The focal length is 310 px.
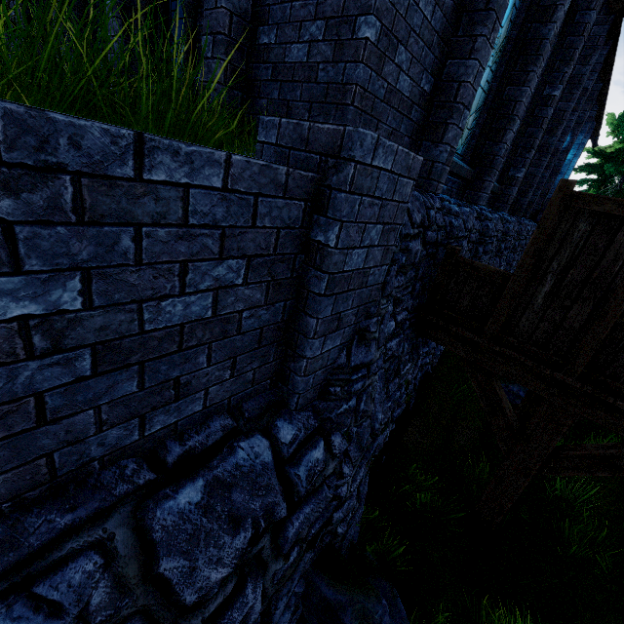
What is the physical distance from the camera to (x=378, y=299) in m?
3.13

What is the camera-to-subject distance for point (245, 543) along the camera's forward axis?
2.15 metres

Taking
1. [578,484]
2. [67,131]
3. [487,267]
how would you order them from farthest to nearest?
1. [578,484]
2. [487,267]
3. [67,131]

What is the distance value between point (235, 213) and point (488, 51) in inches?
182

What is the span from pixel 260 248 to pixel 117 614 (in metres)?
2.08

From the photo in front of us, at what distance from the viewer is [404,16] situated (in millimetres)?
3279

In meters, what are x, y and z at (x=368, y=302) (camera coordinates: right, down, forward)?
(0.53, -0.09, 2.97)

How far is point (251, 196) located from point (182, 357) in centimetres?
104

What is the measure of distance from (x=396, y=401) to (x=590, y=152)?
25877mm

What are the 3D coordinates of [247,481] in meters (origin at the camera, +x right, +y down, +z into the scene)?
(-0.47, 1.22, 2.24)

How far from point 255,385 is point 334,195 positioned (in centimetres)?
161

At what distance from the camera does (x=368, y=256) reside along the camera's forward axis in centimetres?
258

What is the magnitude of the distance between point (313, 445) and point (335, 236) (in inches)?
72.9

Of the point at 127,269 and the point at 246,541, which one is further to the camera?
the point at 246,541

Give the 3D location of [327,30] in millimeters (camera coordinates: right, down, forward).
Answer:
(159, -2962, 3285)

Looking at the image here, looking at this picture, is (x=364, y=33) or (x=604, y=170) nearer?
(x=364, y=33)

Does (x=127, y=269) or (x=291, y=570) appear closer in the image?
(x=127, y=269)

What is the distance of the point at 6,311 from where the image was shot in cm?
117

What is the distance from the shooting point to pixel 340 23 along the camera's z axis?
10.4 ft

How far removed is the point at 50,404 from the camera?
4.71 ft

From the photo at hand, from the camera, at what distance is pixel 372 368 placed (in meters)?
3.30

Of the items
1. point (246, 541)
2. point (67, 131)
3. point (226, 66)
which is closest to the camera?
point (67, 131)

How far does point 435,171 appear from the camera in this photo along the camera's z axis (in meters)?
4.51
